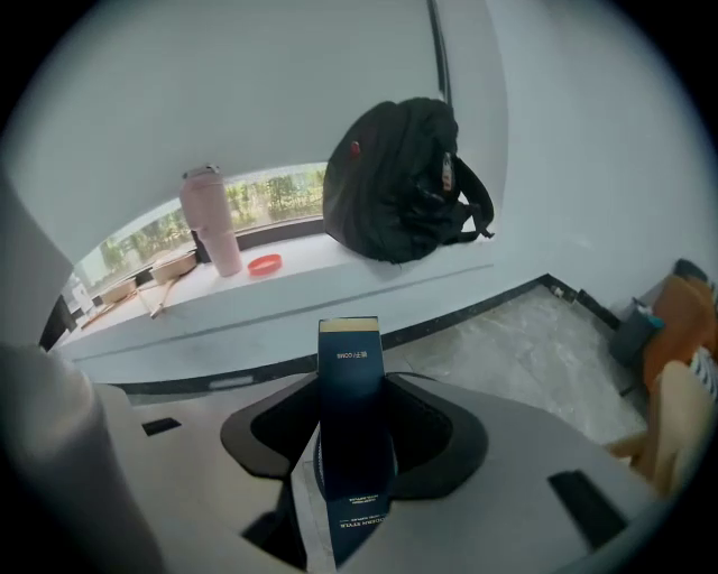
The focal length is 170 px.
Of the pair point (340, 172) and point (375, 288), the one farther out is point (375, 288).
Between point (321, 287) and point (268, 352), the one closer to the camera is point (321, 287).
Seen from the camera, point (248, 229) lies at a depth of 0.557 m.
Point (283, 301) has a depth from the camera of 0.364 m.
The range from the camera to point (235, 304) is 0.332 m.
